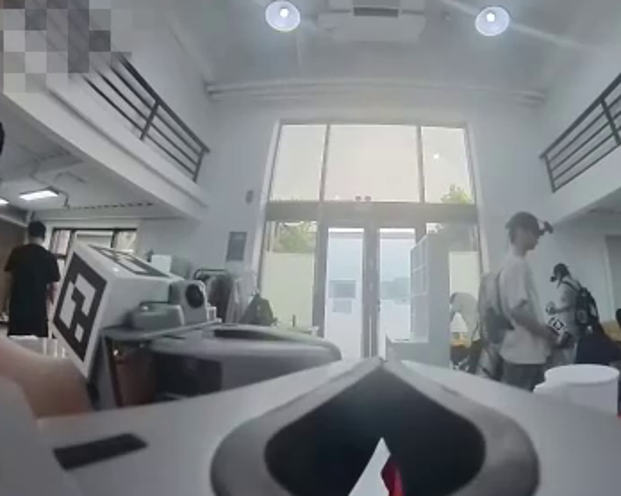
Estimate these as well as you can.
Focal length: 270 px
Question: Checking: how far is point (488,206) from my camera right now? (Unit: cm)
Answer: 338.6 centimetres

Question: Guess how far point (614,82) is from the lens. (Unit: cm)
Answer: 150.4 centimetres

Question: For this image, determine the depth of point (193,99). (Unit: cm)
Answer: 421.2 centimetres

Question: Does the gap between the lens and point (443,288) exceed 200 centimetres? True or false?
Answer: True

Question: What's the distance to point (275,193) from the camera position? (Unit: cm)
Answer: 451.6 centimetres

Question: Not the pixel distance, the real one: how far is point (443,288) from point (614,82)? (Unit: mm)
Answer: 3338 millimetres

